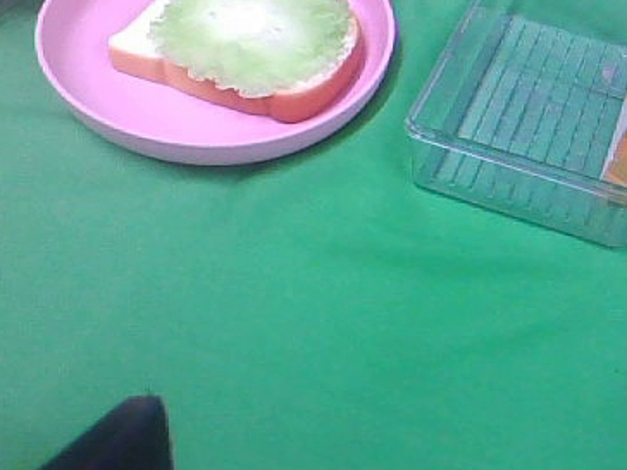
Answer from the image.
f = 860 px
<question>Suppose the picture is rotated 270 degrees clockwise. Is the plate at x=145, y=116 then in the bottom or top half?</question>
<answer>bottom</answer>
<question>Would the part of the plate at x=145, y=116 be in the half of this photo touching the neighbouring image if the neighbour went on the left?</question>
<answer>yes</answer>
